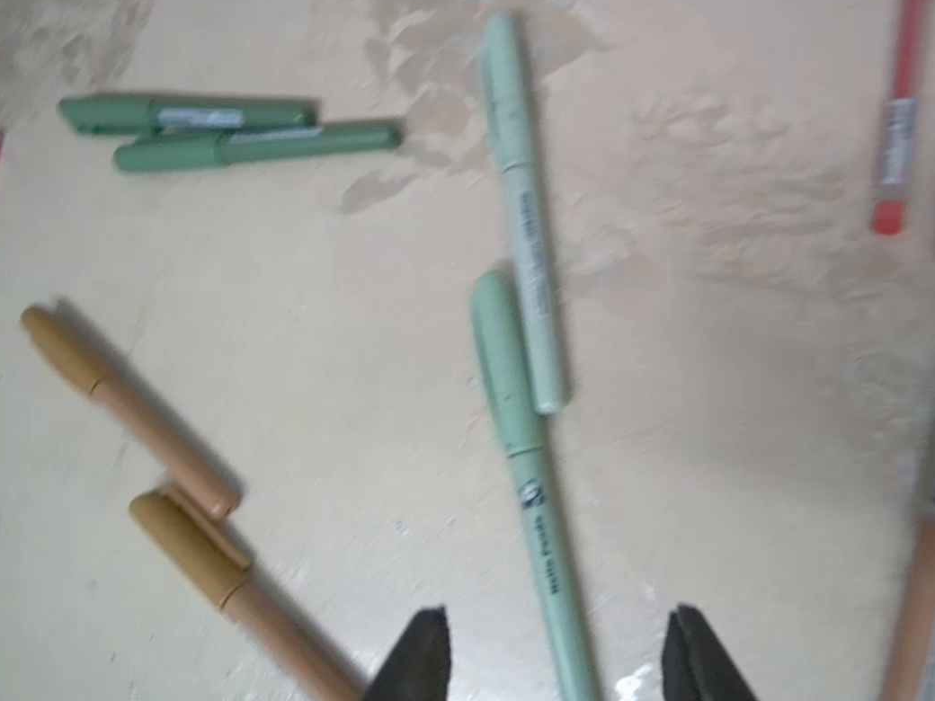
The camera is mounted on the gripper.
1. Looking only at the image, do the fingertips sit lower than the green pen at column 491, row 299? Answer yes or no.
Yes.
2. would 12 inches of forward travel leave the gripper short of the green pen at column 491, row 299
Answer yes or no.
No.
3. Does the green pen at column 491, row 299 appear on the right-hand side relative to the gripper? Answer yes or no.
No.
